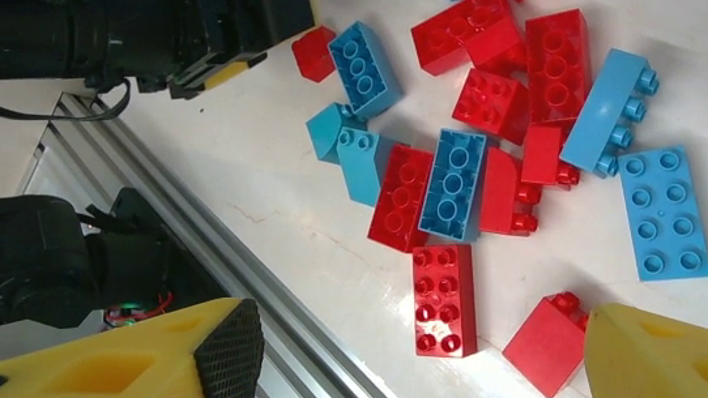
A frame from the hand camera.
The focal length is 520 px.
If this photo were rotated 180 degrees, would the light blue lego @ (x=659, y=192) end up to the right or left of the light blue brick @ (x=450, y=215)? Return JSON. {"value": "left"}
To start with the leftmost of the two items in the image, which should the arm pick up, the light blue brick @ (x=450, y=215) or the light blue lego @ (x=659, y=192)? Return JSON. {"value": "the light blue brick"}
